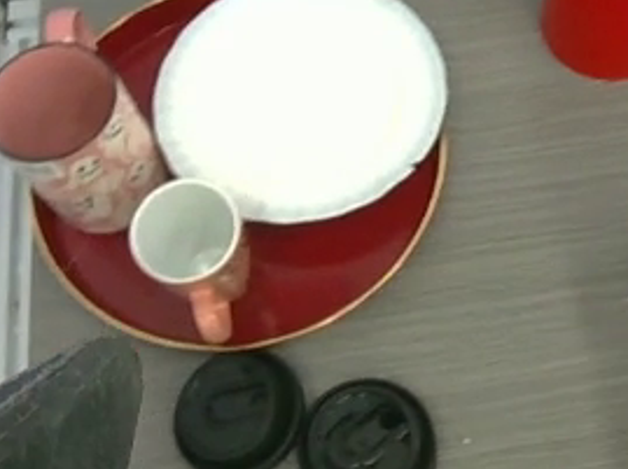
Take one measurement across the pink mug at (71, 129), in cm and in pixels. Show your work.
Physical size ≈ 8.2 cm
Edges: (15, 165), (130, 94)
Size in the image = √((130 − 15)² + (165 − 94)²) = 135 px
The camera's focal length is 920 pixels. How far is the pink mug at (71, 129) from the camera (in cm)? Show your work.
Distance from the camera = focal length × physical size / size in the image = 920 × 8.2 / 135 = 55.9 cm
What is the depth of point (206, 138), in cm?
64.9
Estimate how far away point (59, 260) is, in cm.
63.2
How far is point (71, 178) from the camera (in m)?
0.573
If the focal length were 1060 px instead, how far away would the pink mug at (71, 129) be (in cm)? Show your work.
Distance from the camera = focal length × physical size / size in the image = 1060 × 8.2 / 135 = 64.4 cm
